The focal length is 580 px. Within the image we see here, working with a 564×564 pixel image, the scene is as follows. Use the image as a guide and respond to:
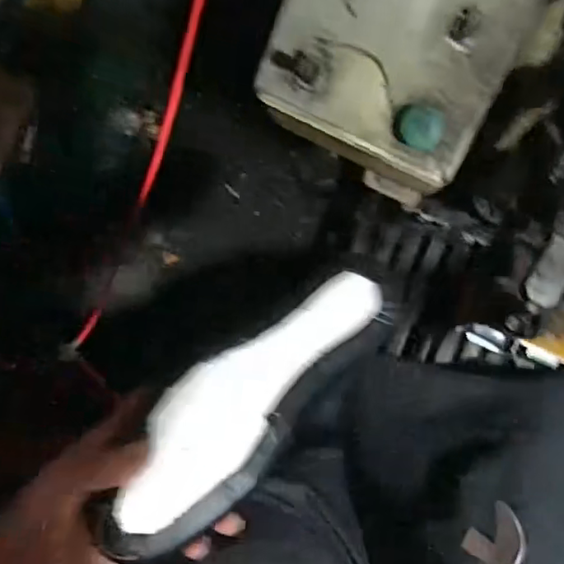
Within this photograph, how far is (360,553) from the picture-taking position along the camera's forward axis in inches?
19.16

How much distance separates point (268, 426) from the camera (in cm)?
38.6

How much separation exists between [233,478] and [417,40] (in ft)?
1.571

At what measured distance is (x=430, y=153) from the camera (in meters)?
0.619

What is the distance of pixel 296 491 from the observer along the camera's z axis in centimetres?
50.9

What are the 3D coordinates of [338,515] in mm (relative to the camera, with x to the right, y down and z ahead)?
(55, 215, 506)

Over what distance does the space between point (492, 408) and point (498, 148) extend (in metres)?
0.652

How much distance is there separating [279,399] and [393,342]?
794 mm

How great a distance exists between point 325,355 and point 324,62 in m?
0.341

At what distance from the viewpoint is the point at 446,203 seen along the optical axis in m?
1.152

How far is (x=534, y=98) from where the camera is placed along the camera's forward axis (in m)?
1.036

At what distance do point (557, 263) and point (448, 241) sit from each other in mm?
530

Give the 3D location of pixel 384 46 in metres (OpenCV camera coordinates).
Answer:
(0.110, -0.236, 0.627)

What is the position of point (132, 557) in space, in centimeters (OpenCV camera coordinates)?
(-9.4, 17.9, 36.1)

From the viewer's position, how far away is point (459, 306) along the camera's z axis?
1129mm

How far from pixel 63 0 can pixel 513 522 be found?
845 millimetres

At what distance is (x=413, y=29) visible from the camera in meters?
0.620

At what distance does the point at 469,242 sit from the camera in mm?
1126
